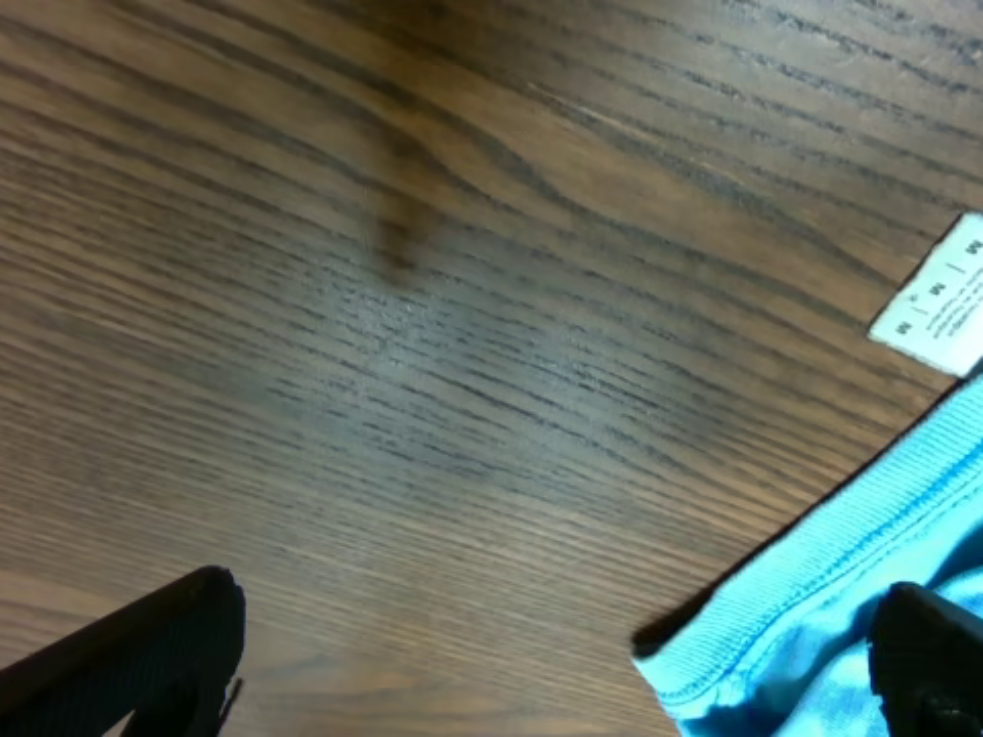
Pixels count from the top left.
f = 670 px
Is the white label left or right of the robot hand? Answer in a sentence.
Relative to my fingers, the white label is on my right.

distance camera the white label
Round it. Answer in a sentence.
In this image, the depth of the white label is roughly 5 inches.

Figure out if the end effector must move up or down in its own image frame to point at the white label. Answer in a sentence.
For the jaws to point directly at the white label, the camera frame direction is up.

